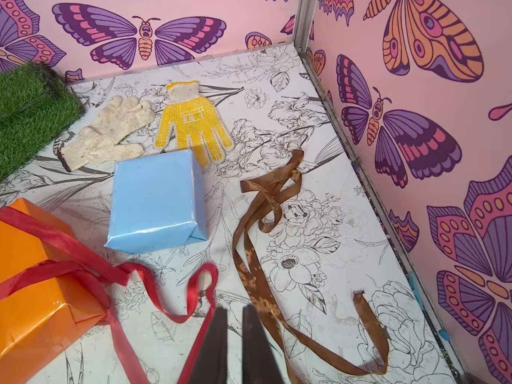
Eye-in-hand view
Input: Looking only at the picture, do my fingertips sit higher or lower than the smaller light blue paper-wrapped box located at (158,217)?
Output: lower
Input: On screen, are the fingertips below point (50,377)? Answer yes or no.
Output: no
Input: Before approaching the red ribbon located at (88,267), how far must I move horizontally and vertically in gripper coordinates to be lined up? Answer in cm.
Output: 21.8 centimeters to the left, 19.1 centimeters down
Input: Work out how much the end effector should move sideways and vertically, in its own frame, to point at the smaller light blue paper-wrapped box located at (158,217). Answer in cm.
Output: 11.3 centimeters to the left, 12.7 centimeters down
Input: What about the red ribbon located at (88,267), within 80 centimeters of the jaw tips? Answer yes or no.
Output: yes
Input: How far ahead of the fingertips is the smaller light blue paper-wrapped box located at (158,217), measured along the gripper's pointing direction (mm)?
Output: 247 millimeters
